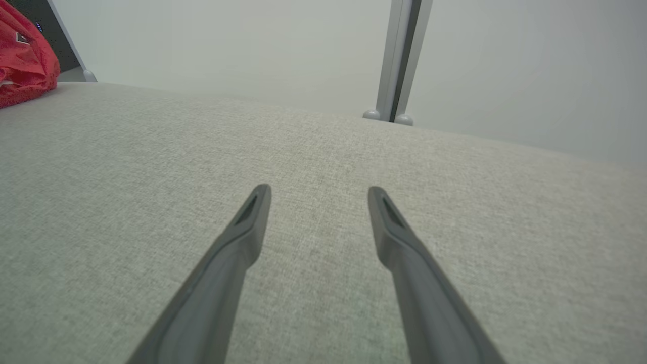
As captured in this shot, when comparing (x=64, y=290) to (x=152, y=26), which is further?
(x=152, y=26)

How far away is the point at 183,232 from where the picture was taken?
13.8cm

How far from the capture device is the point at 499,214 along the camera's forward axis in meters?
0.154

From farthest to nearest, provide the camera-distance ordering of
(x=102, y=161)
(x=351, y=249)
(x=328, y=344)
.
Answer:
(x=102, y=161) → (x=351, y=249) → (x=328, y=344)

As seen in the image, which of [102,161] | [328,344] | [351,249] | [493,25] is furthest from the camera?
[493,25]

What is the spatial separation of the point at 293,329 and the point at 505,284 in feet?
0.340

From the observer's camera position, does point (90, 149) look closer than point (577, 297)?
No

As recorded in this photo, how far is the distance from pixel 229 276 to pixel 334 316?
0.194 feet

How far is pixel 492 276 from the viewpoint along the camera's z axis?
121mm

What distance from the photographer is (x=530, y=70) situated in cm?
40.5

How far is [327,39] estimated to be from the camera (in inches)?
19.19

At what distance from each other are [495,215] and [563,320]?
64 millimetres

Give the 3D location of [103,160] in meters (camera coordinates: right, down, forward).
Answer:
(-0.176, -0.015, 0.193)

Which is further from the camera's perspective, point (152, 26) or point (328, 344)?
point (152, 26)

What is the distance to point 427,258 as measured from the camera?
7.2cm

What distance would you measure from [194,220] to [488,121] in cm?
53.9

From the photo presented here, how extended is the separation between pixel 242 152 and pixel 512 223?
197 mm

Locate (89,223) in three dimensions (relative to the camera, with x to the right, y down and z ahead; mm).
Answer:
(-139, 27, 142)

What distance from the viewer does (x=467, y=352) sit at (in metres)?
0.051

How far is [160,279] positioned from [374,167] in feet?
0.498

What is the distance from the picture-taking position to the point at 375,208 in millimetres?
93

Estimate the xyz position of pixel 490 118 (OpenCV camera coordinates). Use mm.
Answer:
(329, -117, 472)

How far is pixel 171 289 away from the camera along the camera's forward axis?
0.113m
